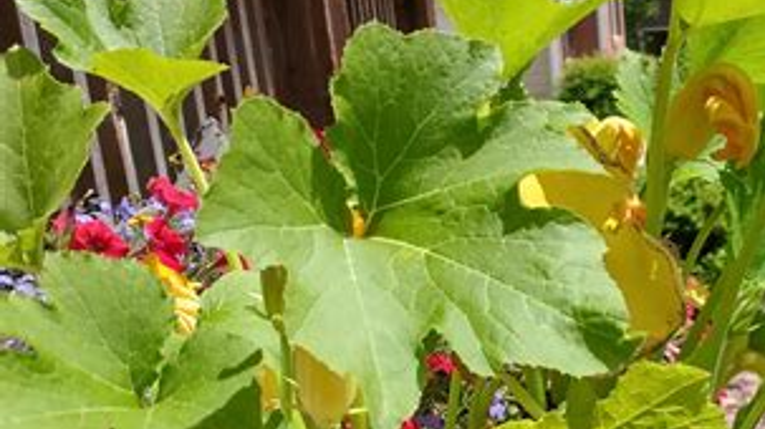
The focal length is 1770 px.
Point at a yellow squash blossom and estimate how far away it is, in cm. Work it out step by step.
Location: (617, 223)
Opposite edges: (574, 129), (667, 336)
Size in pixels = √((667 − 574)² + (336 − 129)²) = 227 px
Real size ≈ 16.9 cm
Distance from the camera = focal length × real size ÷ size in pixels = 1770 × 16.9 ÷ 227 = 131.8 cm
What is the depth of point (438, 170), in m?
1.168
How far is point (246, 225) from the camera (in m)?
1.089
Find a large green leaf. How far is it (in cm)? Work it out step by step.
Location: (417, 220)
Opposite edges: (241, 109), (624, 352)
Size in pixels = √((624 − 241)² + (352 − 109)²) = 454 px
Real size ≈ 28.8 cm
Distance from the camera = focal length × real size ÷ size in pixels = 1770 × 28.8 ÷ 454 = 112.3 cm
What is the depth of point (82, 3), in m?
1.374
